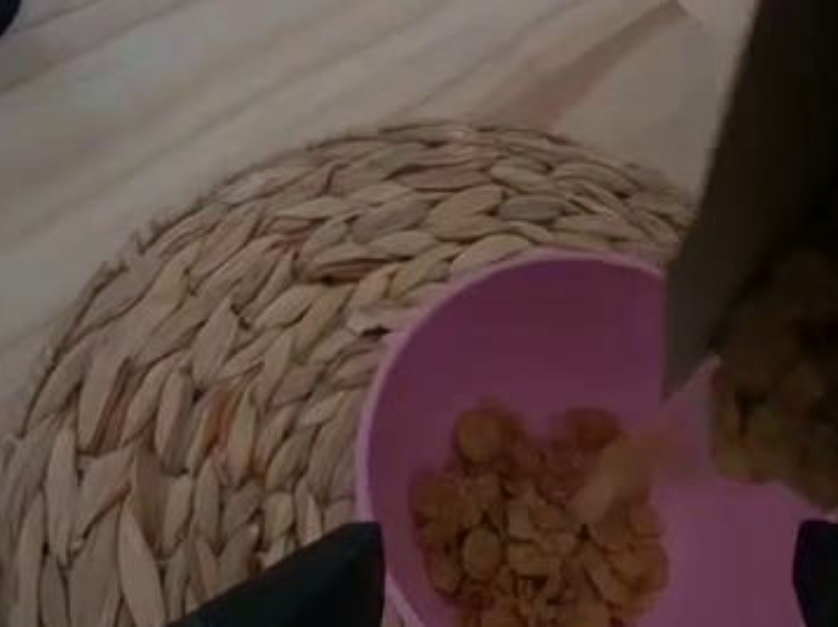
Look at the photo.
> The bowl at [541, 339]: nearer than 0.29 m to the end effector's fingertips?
yes
